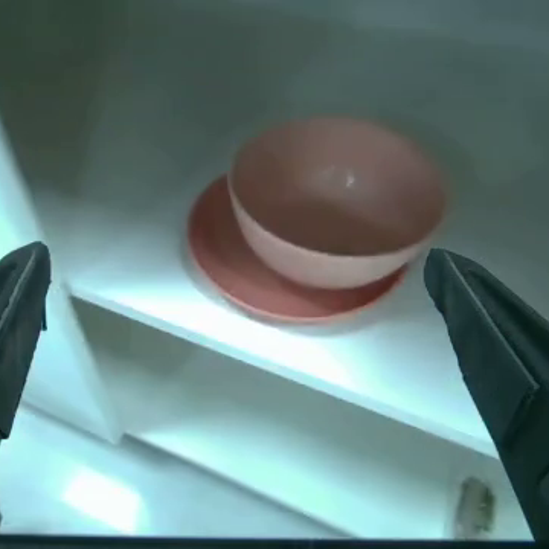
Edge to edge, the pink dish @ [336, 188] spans 14 centimetres.
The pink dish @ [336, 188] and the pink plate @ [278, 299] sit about 11 centimetres from each other.
